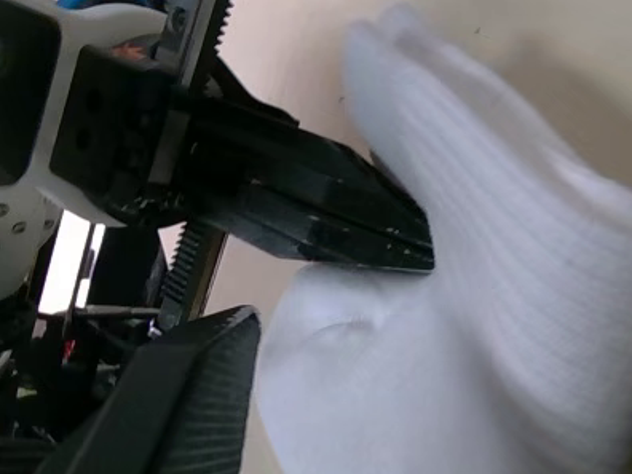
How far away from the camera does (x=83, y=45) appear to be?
16.4cm

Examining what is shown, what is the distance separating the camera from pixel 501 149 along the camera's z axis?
0.092 m

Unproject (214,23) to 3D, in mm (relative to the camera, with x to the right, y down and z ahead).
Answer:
(-25, -53, 159)

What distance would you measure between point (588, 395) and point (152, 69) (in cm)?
12.8

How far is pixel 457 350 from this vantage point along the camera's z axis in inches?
4.04

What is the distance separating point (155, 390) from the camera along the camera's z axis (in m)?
0.070

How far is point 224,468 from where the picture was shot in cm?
8.2

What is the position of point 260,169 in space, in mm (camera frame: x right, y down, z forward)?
(-13, -16, 152)

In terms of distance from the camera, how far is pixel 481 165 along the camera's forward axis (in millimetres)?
94

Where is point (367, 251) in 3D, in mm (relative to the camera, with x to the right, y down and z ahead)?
(12, 3, 139)

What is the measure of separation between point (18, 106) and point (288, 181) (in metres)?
0.062

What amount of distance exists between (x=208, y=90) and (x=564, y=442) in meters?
0.130

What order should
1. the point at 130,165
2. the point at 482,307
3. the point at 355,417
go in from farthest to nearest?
the point at 130,165
the point at 355,417
the point at 482,307

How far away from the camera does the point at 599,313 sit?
0.073 metres

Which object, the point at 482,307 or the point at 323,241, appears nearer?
the point at 482,307

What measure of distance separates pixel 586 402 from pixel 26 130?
0.137 meters

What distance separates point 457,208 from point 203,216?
0.086m

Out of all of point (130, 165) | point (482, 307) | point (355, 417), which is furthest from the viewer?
point (130, 165)

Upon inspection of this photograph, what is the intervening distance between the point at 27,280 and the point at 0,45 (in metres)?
0.173

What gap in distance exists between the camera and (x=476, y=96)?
0.105 meters

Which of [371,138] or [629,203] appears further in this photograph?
[371,138]

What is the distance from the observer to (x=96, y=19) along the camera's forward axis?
0.558 ft

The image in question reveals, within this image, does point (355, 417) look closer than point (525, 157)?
No
